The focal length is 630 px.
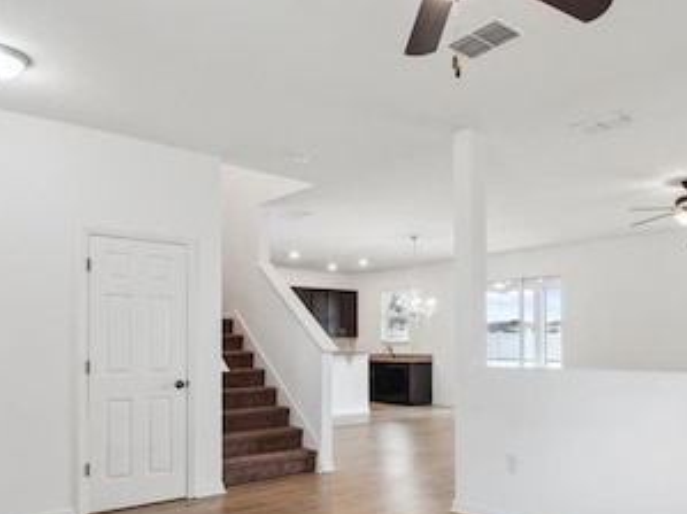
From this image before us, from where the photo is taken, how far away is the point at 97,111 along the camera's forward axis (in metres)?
4.61

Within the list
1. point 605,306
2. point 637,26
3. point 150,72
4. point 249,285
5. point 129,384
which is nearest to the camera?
point 637,26

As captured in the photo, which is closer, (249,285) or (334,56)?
(334,56)

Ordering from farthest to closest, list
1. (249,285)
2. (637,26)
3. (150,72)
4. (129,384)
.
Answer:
(249,285) > (129,384) > (150,72) > (637,26)

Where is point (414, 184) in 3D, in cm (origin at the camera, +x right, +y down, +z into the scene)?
(74, -68, 628)

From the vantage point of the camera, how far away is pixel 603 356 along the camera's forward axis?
8906 mm

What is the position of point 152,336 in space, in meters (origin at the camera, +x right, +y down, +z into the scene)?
(-1.44, 0.65, 5.12)

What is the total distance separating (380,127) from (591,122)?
150 centimetres

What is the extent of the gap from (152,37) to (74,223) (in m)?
1.88

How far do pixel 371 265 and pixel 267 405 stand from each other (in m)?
5.94

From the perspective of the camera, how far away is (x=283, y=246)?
1020 cm

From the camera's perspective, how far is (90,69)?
3.94 meters

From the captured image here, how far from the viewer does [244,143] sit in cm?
513

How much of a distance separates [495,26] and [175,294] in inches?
129

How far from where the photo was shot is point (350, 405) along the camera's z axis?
30.9ft

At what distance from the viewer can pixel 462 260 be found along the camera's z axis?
454cm

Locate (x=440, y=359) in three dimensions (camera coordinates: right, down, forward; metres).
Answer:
(1.85, 1.94, 11.51)

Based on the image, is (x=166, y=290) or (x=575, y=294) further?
(x=575, y=294)

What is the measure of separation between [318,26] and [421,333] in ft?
30.6

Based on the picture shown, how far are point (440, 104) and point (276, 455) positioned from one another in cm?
348

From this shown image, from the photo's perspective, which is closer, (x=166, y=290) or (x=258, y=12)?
(x=258, y=12)

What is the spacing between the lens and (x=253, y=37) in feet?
11.3

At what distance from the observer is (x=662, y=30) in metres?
3.09
